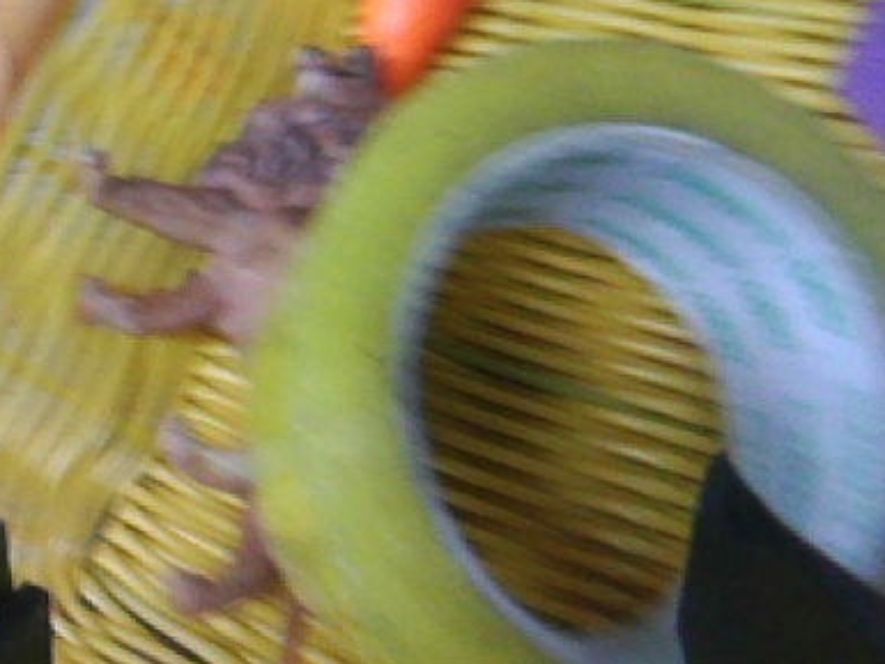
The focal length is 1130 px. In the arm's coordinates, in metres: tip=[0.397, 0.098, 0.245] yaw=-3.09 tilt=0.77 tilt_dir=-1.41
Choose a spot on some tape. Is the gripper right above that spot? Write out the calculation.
Tape: at (366, 449)
Spot straight below the gripper: (393, 635)
Error right in the image ~ -0.003 m
Error up in the image ~ 0.025 m
Image right, in the arm's axes = (cos(yaw), sin(yaw)) = (cos(-3.09), sin(-3.09)) = (-0.999, -0.052)
Image up, in the arm's axes = (-sin(yaw), cos(yaw)) = (0.052, -0.999)
Move = error right * image right + error up * image up = -0.003 * (-0.999, -0.052) + 0.025 * (0.052, -0.999) = (0.004, -0.025) m
Target = tip + move = (0.397, 0.098) + (0.004, -0.025) = (0.401, 0.073) m
Length of the move = sqrt(0.004**2 + (-0.025)**2) = 0.025 m
Lined up (within 0.02 m)? 0.025 >= 0.02, so no
